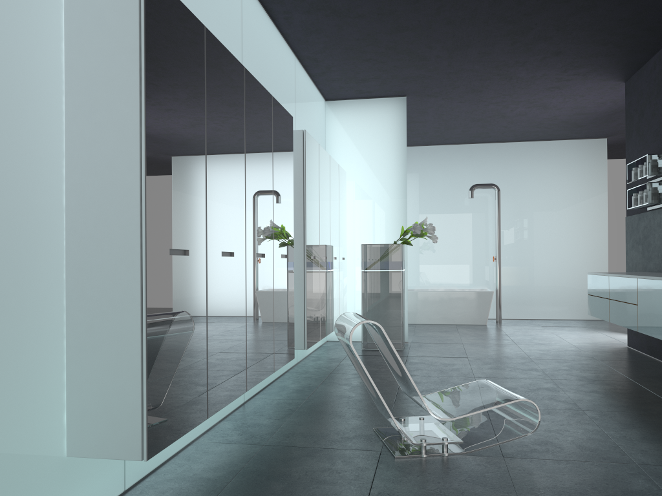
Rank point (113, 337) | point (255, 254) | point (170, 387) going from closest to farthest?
point (113, 337)
point (170, 387)
point (255, 254)

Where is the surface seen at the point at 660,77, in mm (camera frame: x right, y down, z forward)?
(3995, -2218, 6953)

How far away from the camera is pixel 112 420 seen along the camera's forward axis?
2.56 m

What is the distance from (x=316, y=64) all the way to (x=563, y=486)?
5864 millimetres

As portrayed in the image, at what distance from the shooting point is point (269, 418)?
4.55m

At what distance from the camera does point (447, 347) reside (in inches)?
324

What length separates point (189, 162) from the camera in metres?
2.99

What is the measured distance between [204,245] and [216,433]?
5.42 ft

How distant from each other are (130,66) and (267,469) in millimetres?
2342

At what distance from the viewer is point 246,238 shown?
3.91m

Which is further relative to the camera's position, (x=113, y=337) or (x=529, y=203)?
(x=529, y=203)

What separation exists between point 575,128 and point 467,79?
13.6 ft

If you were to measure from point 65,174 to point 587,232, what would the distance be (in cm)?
1138

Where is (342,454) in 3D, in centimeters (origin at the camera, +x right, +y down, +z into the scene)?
(8, 125, 367)

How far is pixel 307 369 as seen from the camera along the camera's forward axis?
21.7 feet

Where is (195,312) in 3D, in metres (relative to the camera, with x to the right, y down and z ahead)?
(-0.72, 0.28, 3.06)

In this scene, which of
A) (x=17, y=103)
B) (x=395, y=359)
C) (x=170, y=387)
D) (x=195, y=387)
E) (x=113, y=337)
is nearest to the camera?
(x=17, y=103)

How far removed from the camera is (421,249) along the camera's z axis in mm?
12516

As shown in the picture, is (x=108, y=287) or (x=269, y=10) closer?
(x=108, y=287)

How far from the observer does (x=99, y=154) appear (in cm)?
258

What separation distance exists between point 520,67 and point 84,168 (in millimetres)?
6479

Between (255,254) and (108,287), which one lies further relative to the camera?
(255,254)

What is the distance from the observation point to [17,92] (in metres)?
2.32
